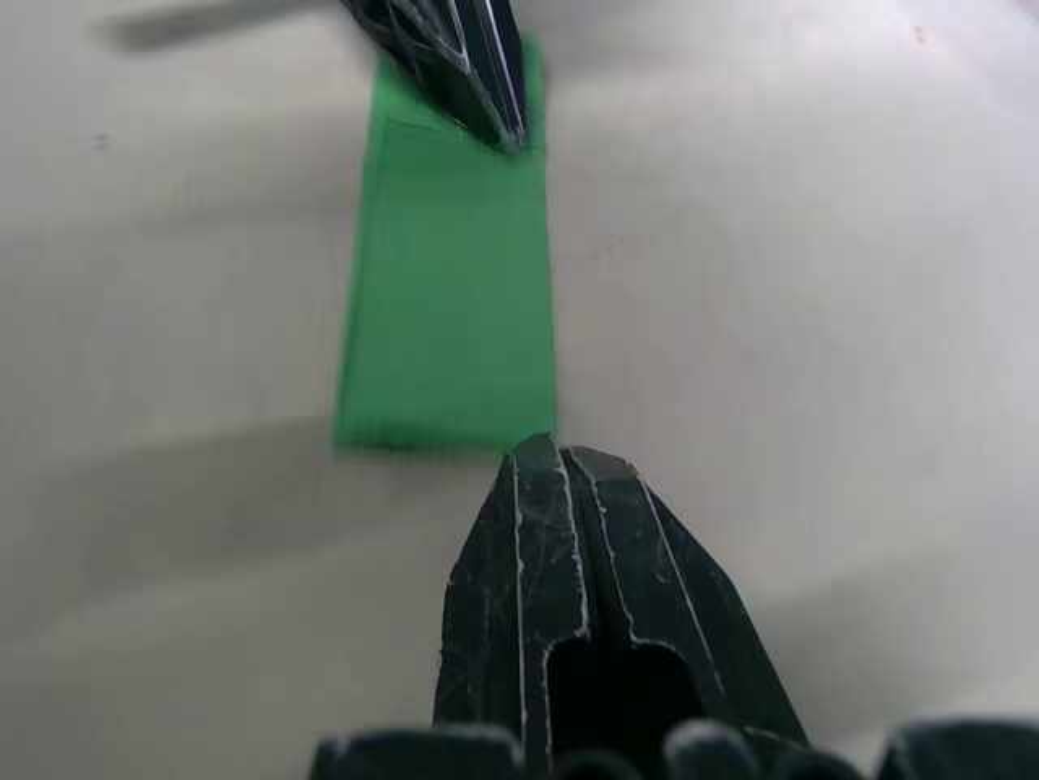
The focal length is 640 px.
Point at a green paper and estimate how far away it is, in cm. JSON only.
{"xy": [448, 361], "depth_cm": 11.0}
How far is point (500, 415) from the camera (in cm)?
10.8
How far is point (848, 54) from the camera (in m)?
0.17
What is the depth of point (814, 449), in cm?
11.4
